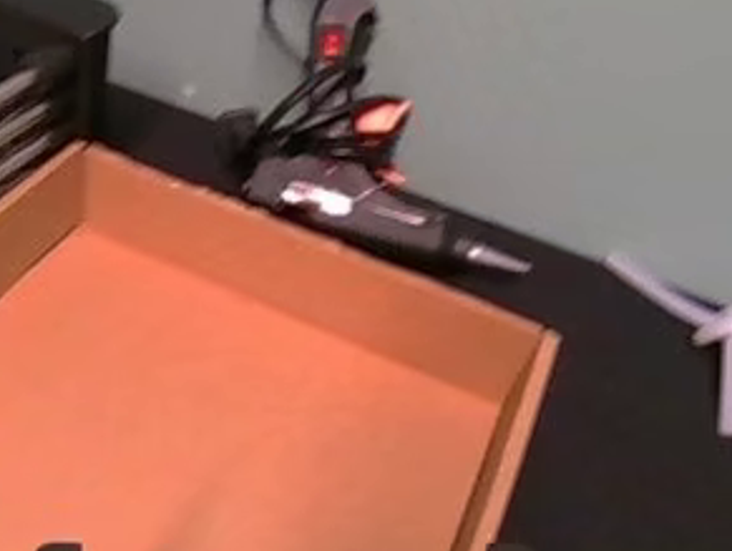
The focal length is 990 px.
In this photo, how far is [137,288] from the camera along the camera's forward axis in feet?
1.277

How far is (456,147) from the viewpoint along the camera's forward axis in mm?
462

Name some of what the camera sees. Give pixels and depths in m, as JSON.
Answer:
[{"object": "brown box", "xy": [192, 200], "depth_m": 0.384}]

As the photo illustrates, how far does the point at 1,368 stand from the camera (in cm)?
34.0

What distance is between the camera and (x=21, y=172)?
0.372 meters

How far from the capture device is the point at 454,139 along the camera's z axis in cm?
46.1

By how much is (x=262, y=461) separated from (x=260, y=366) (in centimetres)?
4.6

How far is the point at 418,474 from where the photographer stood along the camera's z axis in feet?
1.137

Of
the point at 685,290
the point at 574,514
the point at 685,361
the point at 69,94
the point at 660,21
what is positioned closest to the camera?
the point at 574,514

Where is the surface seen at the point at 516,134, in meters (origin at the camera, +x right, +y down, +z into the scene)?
(0.065, -0.062, 0.448)

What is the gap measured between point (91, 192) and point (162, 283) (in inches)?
1.93

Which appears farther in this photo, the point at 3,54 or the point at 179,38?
the point at 179,38

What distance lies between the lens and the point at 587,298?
1.468ft

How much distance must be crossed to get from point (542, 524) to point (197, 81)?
0.278 metres

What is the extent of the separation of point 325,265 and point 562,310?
0.117m

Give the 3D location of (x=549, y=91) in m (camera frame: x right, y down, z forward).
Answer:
(0.077, -0.078, 0.431)

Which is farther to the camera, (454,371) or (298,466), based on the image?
(454,371)

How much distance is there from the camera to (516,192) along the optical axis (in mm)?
465
